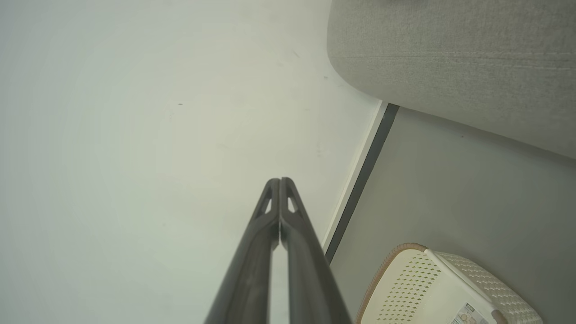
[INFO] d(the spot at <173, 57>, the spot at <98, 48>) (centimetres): 14
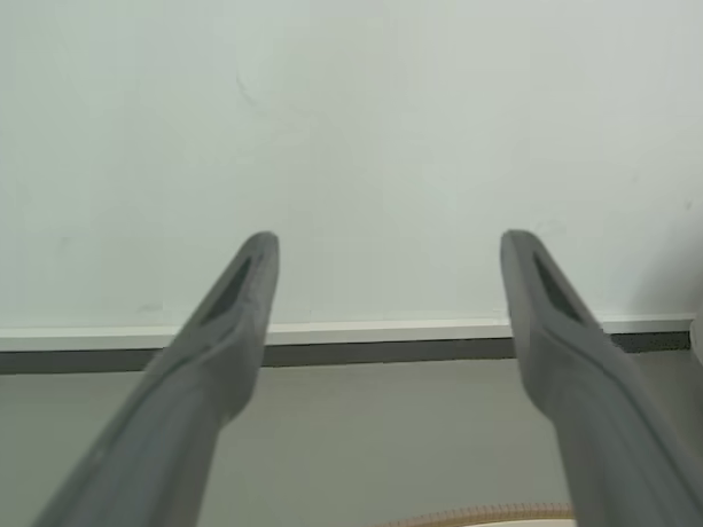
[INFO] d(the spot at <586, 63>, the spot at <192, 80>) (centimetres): 40
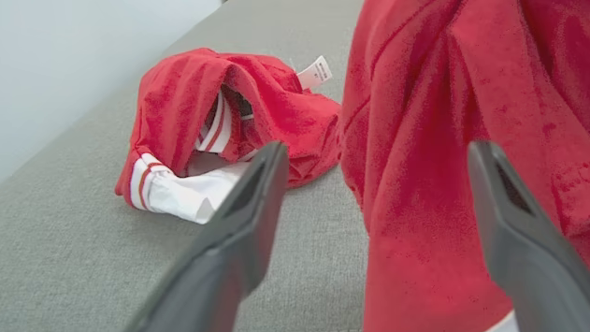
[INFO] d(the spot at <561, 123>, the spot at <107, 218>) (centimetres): 36
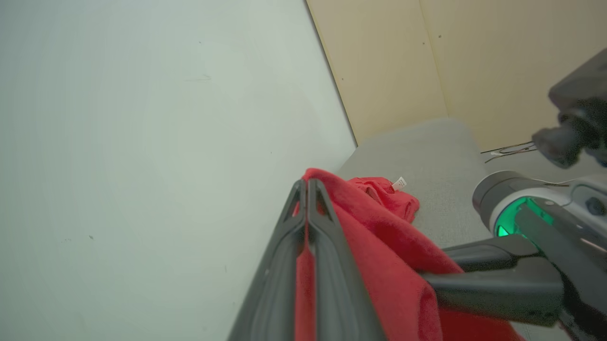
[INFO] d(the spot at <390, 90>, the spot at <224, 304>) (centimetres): 113
